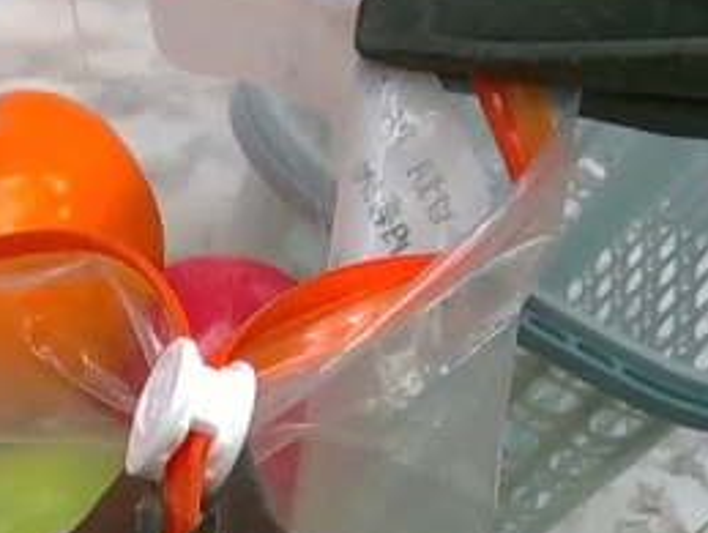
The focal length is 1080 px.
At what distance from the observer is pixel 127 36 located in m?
0.231

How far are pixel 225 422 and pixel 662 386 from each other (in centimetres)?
22.0

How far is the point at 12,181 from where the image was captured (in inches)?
7.48

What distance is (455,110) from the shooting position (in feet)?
0.643

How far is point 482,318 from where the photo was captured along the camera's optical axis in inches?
6.89

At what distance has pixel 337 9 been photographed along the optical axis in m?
0.208

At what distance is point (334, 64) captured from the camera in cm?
20.9

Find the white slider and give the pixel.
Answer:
(195,416)

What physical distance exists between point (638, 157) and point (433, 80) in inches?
14.78

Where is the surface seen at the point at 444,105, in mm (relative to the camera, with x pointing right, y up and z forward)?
(16, 29, 196)

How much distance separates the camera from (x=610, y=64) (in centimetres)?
18.7

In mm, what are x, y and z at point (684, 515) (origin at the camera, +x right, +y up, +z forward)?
(168, -128, 562)

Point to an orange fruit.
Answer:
(9, 189)

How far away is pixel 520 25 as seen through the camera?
190 millimetres
